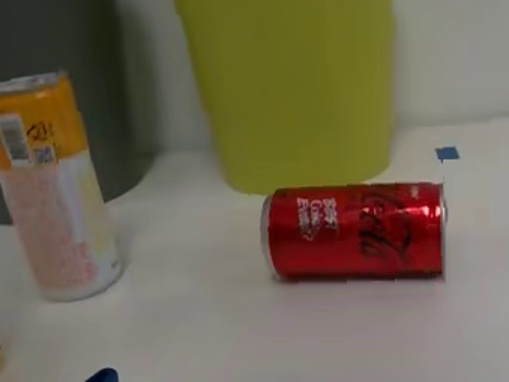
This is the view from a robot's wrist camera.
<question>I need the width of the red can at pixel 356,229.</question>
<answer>55mm</answer>
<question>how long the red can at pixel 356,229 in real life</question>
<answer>102mm</answer>
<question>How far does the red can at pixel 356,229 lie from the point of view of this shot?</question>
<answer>327mm</answer>
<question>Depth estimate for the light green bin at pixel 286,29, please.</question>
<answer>434mm</answer>
